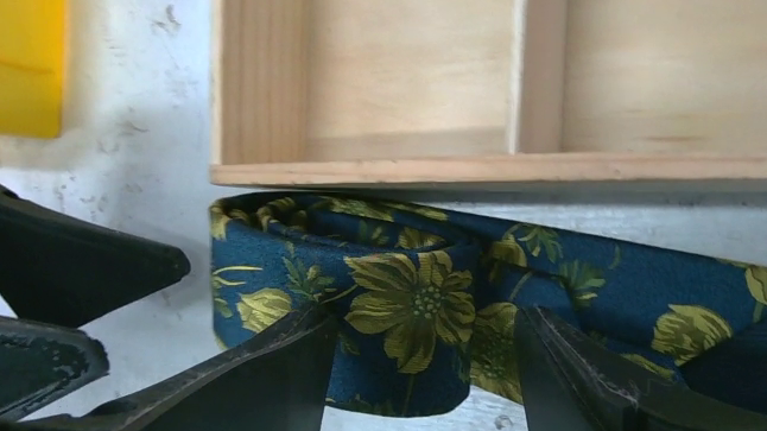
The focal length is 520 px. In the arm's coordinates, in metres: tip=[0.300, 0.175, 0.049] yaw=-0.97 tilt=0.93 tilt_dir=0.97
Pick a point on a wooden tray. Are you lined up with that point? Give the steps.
Wooden tray: pixel (406, 74)
Where the gripper would land, going straight down: (422, 314)
Gap right in the image: about -0.028 m
Gap up in the image: about 0.085 m
Image right, in the arm's axes = (cos(yaw), sin(yaw)) = (cos(-0.97), sin(-0.97)) = (0.565, -0.825)
Image up, in the arm's axes = (-sin(yaw), cos(yaw)) = (0.825, 0.565)
Move = gap right * image right + gap up * image up = -0.028 * (0.565, -0.825) + 0.085 * (0.825, 0.565) = (0.054, 0.071) m
New position = tip + move = (0.300, 0.175) + (0.054, 0.071) = (0.354, 0.246) m
Length of the move = sqrt(0.054^2 + 0.071^2) = 0.089 m
Lined up (within 0.02 m)? 0.089 >= 0.02, so no
